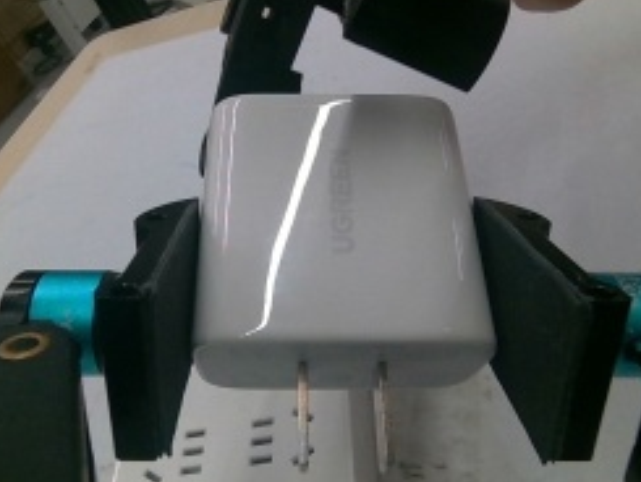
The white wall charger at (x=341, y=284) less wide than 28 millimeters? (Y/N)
N
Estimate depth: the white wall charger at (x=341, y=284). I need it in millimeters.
92 millimeters
